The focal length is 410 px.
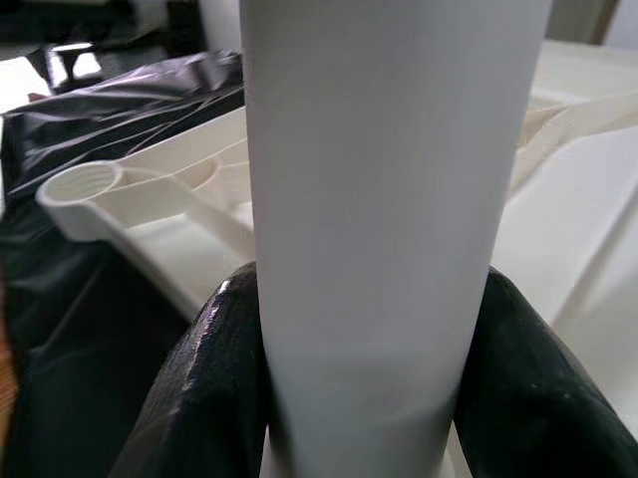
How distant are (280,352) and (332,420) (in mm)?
13

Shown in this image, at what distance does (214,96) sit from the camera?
51.3 cm

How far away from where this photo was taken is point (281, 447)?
0.070 m

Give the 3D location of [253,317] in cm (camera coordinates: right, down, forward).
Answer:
(-1.0, 1.4, 6.6)

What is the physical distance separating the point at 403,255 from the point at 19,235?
0.991ft

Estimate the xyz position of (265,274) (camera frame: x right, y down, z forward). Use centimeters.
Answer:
(-0.8, 0.6, 6.1)

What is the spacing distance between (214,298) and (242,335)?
1.1 centimetres

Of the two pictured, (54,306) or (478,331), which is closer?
(478,331)

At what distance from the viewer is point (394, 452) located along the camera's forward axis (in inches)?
2.52

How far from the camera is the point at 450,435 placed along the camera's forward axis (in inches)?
2.91

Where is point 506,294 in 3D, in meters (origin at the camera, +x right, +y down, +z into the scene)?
(0.032, 0.010, 0.068)

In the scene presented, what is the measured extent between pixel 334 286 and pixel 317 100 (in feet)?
0.082

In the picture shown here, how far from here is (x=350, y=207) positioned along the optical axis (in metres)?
0.053

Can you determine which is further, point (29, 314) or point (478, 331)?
point (29, 314)

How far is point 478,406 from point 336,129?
4.8cm

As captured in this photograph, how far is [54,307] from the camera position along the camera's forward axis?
21.7 centimetres

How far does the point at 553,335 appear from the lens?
2.48 inches

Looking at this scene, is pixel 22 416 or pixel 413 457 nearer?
pixel 413 457

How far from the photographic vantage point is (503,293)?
6.8cm

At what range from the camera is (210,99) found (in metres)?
0.504

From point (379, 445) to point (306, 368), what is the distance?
1.8 cm
